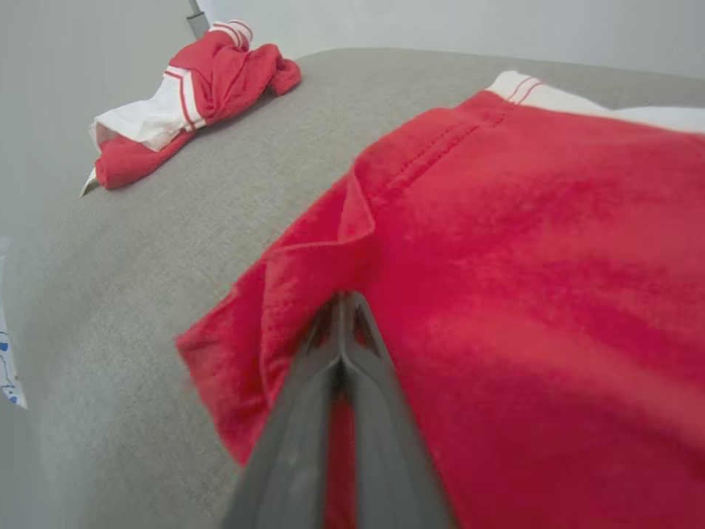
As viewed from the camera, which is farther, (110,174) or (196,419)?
(110,174)

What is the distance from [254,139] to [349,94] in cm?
8.5

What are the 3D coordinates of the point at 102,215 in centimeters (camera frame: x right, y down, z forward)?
(-19.4, -3.8, 27.7)

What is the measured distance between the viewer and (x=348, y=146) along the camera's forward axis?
9.04 inches

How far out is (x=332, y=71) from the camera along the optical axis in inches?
14.48

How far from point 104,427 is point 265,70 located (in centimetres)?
30.8

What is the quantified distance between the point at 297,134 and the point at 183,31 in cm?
80.0

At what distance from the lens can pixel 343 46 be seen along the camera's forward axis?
64.6 cm

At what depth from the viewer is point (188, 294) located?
18.1 cm

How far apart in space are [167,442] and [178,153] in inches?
10.15

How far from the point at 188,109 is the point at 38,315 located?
19.5 cm

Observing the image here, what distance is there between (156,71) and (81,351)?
856mm

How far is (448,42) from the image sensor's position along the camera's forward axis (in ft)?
1.68

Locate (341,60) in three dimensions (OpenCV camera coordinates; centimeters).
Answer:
(-1.1, -21.6, 39.3)

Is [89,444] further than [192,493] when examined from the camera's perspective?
Yes

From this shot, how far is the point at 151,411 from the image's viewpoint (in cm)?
14.1

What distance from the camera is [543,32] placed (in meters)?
0.42

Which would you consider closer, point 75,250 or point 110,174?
point 75,250

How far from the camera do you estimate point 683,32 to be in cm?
33.5

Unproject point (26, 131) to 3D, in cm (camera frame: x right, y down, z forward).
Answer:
(-64.1, -26.3, 70.1)

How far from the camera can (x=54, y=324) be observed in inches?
8.26

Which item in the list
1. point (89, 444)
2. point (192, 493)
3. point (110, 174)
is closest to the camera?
point (192, 493)

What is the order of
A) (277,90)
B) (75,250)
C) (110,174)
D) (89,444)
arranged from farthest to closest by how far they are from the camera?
(277,90)
(110,174)
(75,250)
(89,444)
